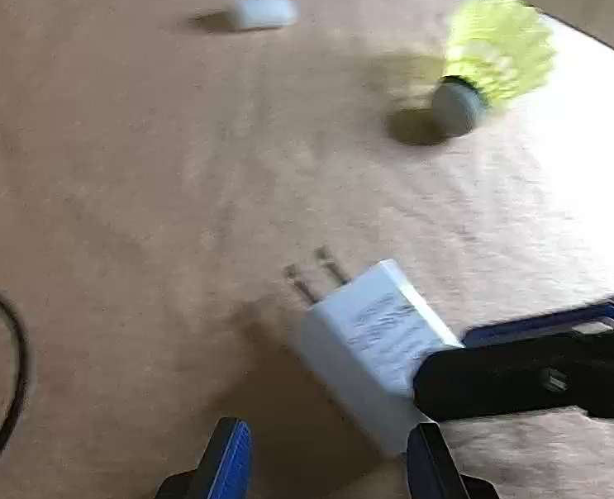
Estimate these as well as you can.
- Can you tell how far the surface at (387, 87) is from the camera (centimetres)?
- Estimated at 25.3 cm.
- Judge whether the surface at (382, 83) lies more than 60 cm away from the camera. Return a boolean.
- false
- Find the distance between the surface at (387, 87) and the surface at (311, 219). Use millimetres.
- Just about 102 mm.
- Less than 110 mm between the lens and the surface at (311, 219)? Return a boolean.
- false
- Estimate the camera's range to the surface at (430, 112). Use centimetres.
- 23.5 cm or so.
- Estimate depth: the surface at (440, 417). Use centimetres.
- Approximately 11.6 cm.
